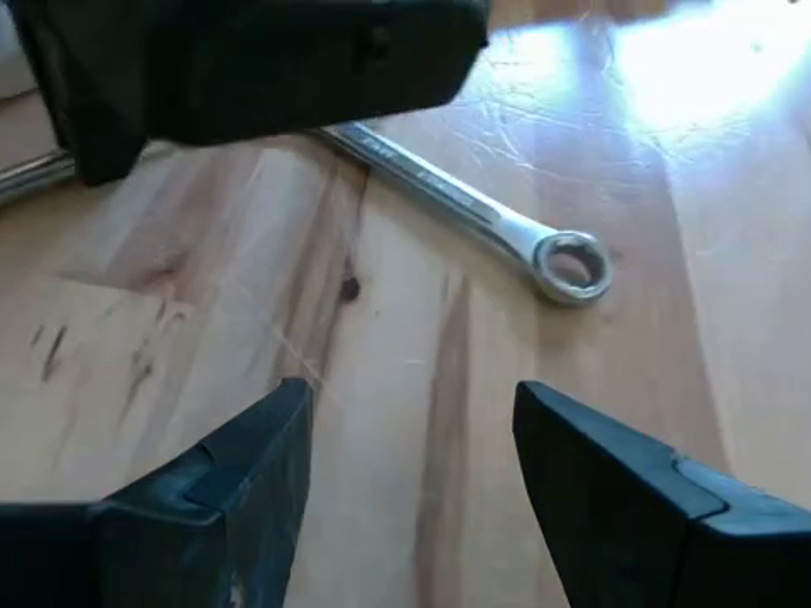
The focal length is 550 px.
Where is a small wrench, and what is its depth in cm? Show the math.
Pixel: (516, 233)
Opposite edges: (384, 136), (606, 291)
Apparent size = sqrt((606 - 384)^2 + (291 - 136)^2) = 271 px
Real size ≈ 8.4 cm
Distance = focal length * real size / apparent size = 550 * 8.4 / 271 = 17.0 cm
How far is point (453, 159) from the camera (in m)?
0.177
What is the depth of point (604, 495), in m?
0.071
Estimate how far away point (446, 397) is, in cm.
13.2
